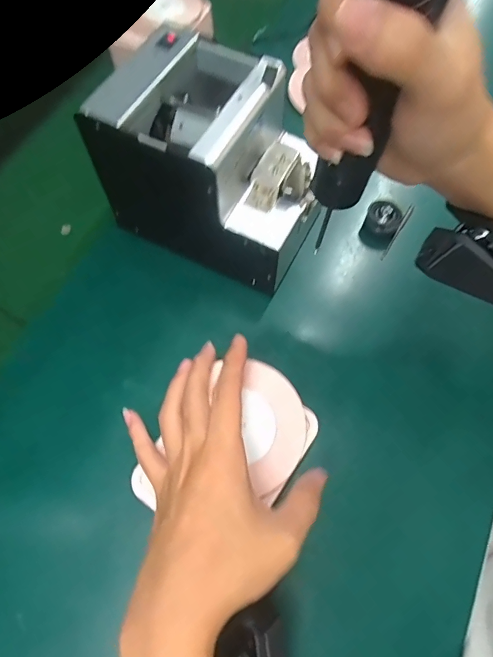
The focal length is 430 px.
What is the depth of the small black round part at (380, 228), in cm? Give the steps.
Edges: (390, 201), (372, 248)
True span: about 5.4 cm
Span in pixels = sqrt((390 - 372)^2 + (248 - 201)^2) = 50 px
Depth = focal length * true span / span in pixels = 430 * 5.4 / 50 = 46.4 cm
